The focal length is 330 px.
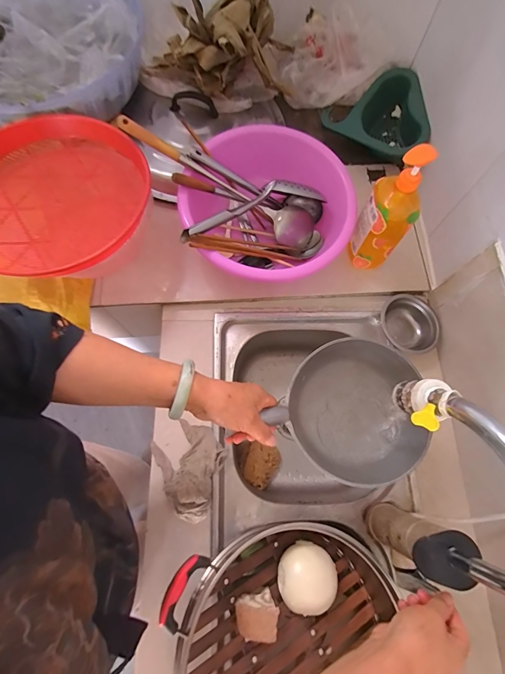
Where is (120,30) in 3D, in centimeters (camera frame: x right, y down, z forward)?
(-26.5, -61.4, 65.5)

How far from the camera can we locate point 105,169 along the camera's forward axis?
640mm

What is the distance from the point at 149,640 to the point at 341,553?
342 millimetres

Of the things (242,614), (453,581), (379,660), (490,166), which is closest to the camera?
(379,660)

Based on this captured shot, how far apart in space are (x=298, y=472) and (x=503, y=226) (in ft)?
2.01

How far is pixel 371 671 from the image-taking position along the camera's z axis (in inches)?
12.83

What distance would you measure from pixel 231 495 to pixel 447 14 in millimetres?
985

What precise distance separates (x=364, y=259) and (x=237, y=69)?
1.774 feet

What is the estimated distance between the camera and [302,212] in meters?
0.71

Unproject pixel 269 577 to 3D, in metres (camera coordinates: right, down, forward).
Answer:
(0.028, 0.396, 0.539)

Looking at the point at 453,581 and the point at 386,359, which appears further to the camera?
the point at 386,359

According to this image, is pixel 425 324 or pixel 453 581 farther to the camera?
pixel 425 324

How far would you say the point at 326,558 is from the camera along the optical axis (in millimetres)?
532

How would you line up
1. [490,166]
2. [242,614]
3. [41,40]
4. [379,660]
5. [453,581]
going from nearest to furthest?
[379,660], [453,581], [242,614], [490,166], [41,40]

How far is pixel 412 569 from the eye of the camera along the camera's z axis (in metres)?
0.49

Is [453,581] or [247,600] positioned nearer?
[453,581]

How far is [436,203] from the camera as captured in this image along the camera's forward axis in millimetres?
695

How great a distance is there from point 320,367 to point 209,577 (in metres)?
0.37

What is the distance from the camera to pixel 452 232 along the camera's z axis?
2.127 ft

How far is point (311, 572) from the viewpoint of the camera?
521mm

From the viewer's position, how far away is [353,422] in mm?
525

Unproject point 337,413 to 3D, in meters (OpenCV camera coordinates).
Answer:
(0.138, 0.124, 0.529)

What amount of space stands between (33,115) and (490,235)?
85.0 centimetres
